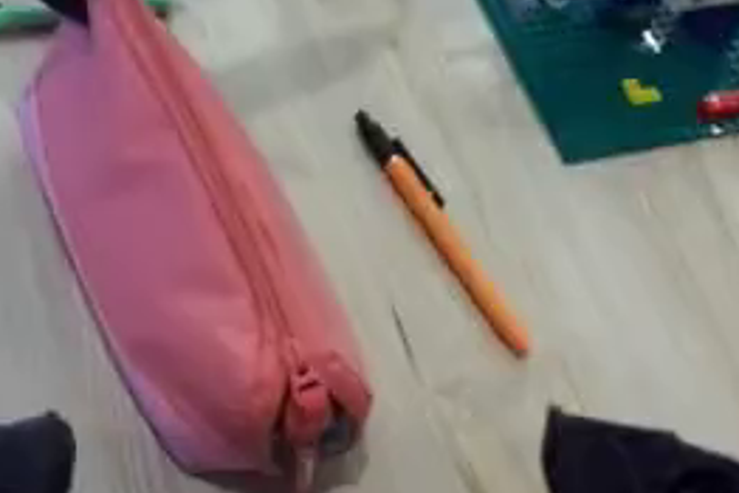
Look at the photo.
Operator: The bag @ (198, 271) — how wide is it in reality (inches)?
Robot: My estimate is 3.4 inches.
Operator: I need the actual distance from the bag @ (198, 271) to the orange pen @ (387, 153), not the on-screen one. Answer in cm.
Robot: About 15.9 centimeters, straight-line.
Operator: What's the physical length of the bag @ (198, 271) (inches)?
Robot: Best guess, 8.4 inches.
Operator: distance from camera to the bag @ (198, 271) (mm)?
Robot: It's 368 millimeters away.
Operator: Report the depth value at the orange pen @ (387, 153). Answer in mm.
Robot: Looks like 490 millimeters.
